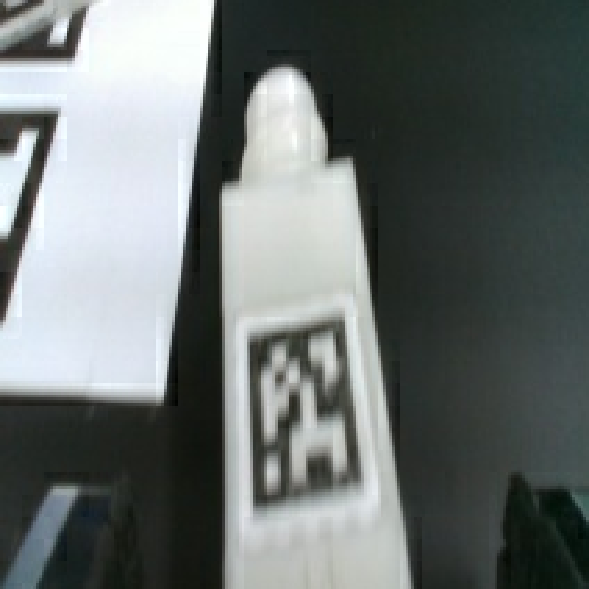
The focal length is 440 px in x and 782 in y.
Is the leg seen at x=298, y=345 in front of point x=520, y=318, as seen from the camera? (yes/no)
yes

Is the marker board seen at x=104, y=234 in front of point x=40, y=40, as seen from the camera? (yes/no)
yes

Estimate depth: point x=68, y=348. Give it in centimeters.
~12.2 centimeters

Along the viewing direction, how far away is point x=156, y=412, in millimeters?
~115 millimeters

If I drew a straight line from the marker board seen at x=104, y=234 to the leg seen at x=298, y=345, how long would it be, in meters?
~0.079 meters

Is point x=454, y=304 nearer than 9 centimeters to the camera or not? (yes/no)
no

